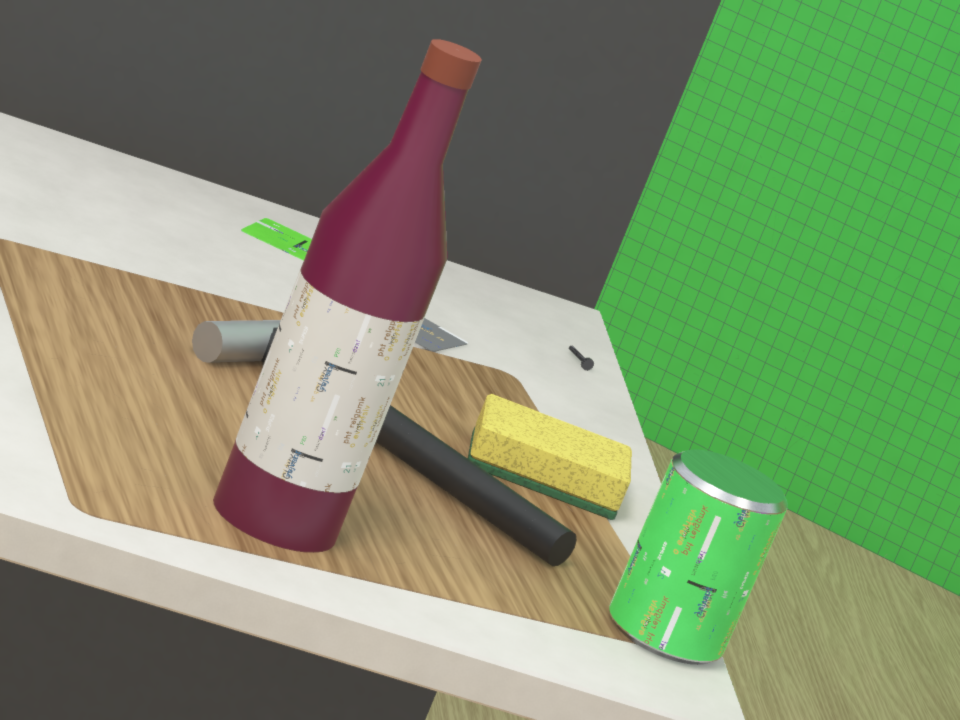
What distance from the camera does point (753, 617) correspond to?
403.6 centimetres

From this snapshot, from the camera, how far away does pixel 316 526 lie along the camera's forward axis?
195.3cm

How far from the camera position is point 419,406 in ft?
7.416

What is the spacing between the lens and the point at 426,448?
2.130 meters

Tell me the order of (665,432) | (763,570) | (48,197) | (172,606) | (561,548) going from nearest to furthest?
(172,606), (561,548), (48,197), (763,570), (665,432)

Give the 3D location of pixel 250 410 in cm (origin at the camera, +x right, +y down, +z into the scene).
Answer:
(-13.2, 2.9, 195.2)

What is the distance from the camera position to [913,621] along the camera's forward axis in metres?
4.229

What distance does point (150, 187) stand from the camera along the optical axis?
8.155 ft

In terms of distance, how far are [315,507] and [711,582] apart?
0.785ft

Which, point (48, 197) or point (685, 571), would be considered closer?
point (685, 571)

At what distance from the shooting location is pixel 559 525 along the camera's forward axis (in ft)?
6.813

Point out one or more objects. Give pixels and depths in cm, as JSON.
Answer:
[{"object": "sponge", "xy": [551, 456], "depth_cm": 218.3}]

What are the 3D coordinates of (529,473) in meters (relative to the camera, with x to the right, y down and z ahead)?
(0.032, 0.073, 2.188)

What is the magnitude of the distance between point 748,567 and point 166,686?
887 millimetres

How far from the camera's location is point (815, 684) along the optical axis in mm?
3911

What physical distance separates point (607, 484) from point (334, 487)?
29.2 centimetres

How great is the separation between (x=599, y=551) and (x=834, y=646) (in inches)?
76.96

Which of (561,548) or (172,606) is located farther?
(561,548)
